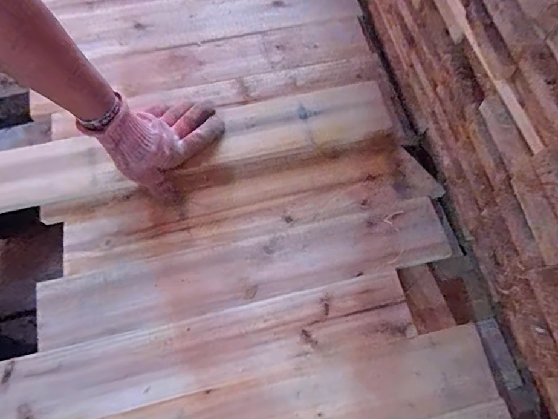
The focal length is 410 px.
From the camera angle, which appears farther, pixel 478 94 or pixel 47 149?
pixel 47 149

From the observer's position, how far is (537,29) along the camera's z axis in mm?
319

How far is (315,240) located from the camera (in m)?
0.514

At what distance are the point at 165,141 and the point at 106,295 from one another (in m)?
0.197

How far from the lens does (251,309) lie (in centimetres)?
48.2

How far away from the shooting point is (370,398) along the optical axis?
44.1 cm

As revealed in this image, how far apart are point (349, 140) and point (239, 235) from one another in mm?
198

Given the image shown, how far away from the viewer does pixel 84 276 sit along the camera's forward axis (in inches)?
19.78

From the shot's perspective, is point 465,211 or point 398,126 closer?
point 465,211

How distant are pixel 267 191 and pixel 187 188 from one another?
103mm

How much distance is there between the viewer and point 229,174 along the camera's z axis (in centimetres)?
54.0

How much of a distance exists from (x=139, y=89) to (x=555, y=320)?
57.7cm

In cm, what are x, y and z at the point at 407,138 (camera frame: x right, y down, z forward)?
(18.0, -9.9, 57.7)

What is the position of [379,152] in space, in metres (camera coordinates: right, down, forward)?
(0.138, -0.078, 0.565)

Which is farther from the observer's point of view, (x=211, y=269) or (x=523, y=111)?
(x=211, y=269)

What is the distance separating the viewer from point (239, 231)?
0.518 m

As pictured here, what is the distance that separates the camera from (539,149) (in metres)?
0.347

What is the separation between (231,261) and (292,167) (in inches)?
5.88

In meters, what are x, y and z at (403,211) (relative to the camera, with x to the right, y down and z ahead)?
(0.159, 0.003, 0.527)

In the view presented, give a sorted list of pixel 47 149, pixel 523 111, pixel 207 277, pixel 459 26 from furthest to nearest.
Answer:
pixel 47 149, pixel 207 277, pixel 459 26, pixel 523 111

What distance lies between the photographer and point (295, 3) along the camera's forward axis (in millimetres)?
673

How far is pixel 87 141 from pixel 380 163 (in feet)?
1.296

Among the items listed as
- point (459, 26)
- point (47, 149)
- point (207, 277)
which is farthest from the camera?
point (47, 149)
